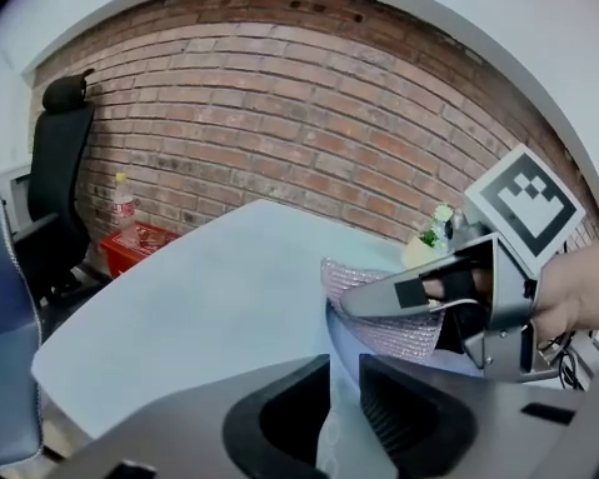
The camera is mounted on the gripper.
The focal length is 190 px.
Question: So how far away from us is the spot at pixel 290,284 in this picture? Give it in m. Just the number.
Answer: 0.247

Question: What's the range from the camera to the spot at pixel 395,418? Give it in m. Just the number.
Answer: 0.052

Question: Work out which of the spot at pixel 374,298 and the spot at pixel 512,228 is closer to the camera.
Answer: spot at pixel 512,228

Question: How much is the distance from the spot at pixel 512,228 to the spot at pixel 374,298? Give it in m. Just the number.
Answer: 0.101

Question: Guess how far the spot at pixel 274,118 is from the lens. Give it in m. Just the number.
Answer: 0.512

